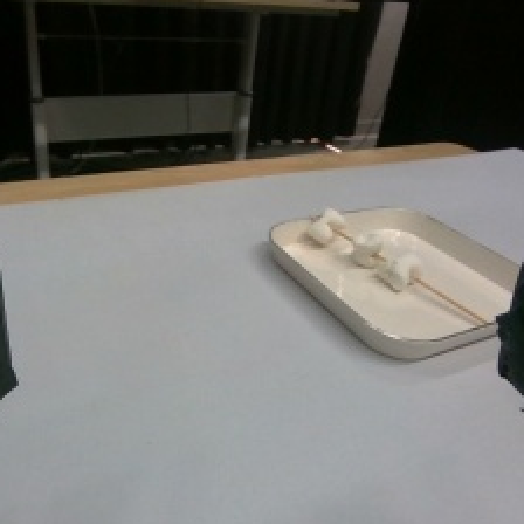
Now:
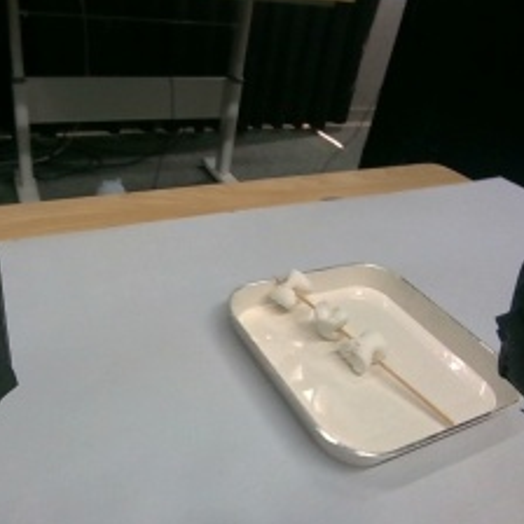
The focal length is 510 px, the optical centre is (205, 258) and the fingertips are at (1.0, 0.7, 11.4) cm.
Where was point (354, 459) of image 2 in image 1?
[401, 350]
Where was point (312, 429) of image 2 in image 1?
[361, 329]
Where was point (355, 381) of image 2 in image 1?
[394, 297]
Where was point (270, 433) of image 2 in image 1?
[320, 337]
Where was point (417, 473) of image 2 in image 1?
[461, 366]
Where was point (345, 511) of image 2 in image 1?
[397, 392]
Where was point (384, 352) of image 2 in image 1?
[420, 270]
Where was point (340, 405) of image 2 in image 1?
[384, 314]
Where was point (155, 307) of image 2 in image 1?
[198, 247]
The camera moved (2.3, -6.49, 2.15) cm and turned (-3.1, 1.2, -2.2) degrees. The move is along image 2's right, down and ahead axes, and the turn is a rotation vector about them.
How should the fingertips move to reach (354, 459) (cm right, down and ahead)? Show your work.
Match in image 1: (401, 350)
Lens distortion: small
Without the rotation = (401, 350) rotated by (3.1, -1.2, 2.2) degrees = (384, 328)
Disparity in y = 328 - 459 = -131 px
Pixels from centre = 328 - 258 = 70 px
Depth = (focal length · move down - pixels from centre · move ahead) / disparity = (510 · (-6.49) - 70 · 2.15) / (-131) = (-3309.9 - 150.5) / (-131) = -3460.4 / (-131) = 26.4 cm
Right of the camera = (x - centre x) · depth / focal length = (354 - 205) · 26.4 / 510 = 7.7 cm
Down from the camera = (y - centre y) · depth / focal length = (459 - 258) · 26.4 / 510 = 10.4 cm
Offset = (right, down, depth) - fingertips = (7.7, 10.4, 26.4) - (1.0, 0.7, 11.4) = (6.7, 9.7, 15.0) cm
Between the fingers? no
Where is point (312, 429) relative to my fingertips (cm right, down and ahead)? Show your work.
Match in image 1: (361, 329)
Lens distortion: small
Without the rotation = (361, 329) rotated by (3.1, -1.2, 2.2) degrees = (346, 306)
Disparity in y = 306 - 429 = -123 px
Pixels from centre = 306 - 258 = 48 px
Depth = (focal length · move down - pixels from centre · move ahead) / disparity = (510 · (-6.49) - 48 · 2.15) / (-123) = (-3309.9 - 103.2) / (-123) = -3413.1 / (-123) = 27.7 cm
Right of the camera = (x - centre x) · depth / focal length = (312 - 205) · 27.7 / 510 = 5.8 cm
Down from the camera = (y - centre y) · depth / focal length = (429 - 258) · 27.7 / 510 = 9.3 cm
Offset = (right, down, depth) - fingertips = (5.8, 9.3, 27.7) - (1.0, 0.7, 11.4) = (4.8, 8.6, 16.3) cm
Between the fingers? no
